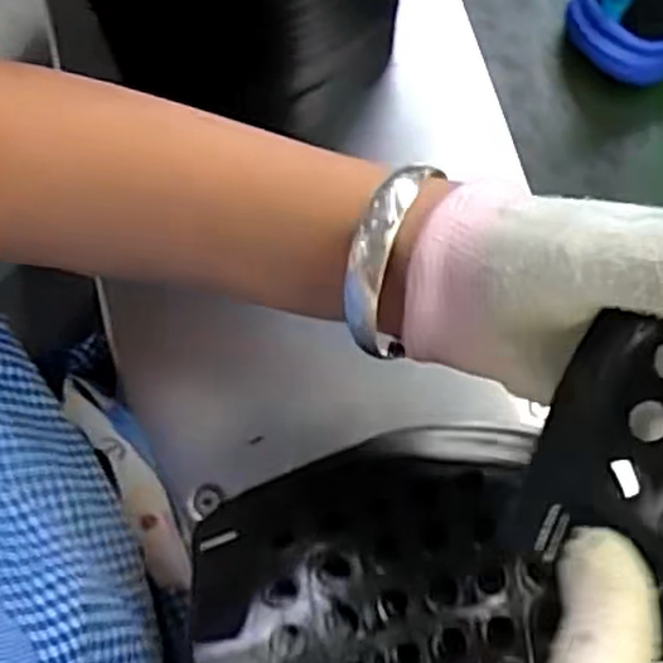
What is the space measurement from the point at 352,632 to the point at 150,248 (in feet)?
0.481

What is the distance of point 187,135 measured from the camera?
0.309 meters

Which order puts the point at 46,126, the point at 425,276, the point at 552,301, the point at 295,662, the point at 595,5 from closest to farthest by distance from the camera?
the point at 552,301 → the point at 425,276 → the point at 295,662 → the point at 46,126 → the point at 595,5

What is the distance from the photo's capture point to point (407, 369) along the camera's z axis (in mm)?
571

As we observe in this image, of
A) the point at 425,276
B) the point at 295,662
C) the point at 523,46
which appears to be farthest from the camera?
the point at 523,46

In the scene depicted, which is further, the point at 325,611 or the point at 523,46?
the point at 523,46

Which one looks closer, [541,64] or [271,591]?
[271,591]

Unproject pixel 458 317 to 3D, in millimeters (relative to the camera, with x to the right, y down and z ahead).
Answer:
(36, -4, 241)

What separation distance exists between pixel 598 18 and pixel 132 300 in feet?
1.063

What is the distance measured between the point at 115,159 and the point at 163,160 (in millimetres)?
18

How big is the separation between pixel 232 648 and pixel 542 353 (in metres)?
0.127

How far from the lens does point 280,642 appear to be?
0.278 m

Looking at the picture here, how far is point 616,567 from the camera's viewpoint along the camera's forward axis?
0.609 feet

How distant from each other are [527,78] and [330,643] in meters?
0.371

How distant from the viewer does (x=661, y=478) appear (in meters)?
0.198

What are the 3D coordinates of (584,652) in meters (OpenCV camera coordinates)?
(0.052, 0.065, 0.180)

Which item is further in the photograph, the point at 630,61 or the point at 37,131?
the point at 630,61

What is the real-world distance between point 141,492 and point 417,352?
21.0 cm

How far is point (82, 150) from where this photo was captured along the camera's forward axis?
320 mm

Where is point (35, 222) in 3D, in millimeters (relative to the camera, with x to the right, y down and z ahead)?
(-103, -40, 331)

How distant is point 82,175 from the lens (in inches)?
12.67

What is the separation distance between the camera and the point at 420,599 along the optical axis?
28.8cm

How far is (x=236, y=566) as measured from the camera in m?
0.301
